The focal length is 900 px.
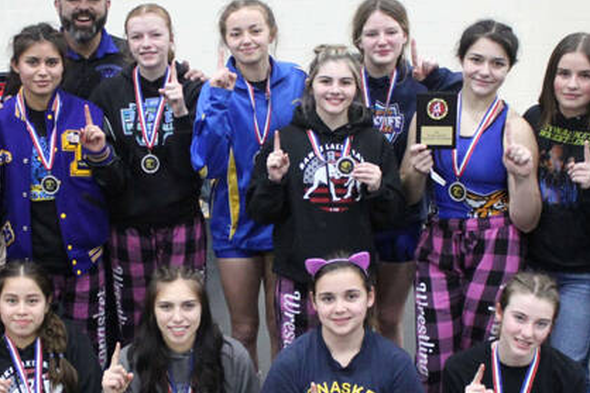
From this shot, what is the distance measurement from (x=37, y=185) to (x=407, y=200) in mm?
1458

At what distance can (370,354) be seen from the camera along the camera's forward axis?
10.1 ft

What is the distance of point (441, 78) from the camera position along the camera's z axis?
3.81 metres

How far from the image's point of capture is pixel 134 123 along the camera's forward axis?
366 cm

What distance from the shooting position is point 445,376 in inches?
120

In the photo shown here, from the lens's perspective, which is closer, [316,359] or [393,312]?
[316,359]

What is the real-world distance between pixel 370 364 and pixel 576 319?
0.78 meters

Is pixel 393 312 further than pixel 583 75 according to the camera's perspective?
Yes

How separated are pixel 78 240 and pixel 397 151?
133 cm

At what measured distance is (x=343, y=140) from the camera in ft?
11.2

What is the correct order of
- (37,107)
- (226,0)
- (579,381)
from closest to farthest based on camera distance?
(579,381) → (37,107) → (226,0)

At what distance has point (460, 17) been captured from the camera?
8566 mm

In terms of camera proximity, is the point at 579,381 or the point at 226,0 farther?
the point at 226,0

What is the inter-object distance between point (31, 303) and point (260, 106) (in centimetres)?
120

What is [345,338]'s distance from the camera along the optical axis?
3087 millimetres

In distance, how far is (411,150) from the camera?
333cm

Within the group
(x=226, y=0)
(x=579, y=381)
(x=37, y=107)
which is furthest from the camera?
(x=226, y=0)

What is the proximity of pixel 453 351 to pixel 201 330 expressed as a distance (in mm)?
968

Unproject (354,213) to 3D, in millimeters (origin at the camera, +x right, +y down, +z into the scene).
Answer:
(224, 66, 3407)

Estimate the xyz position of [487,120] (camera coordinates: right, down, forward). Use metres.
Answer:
(0.69, -0.27, 3.31)

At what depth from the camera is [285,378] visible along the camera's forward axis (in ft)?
10.0

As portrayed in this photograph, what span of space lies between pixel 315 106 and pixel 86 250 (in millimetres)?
1096

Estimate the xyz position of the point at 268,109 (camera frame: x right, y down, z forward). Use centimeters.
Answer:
(-11, -35, 363)
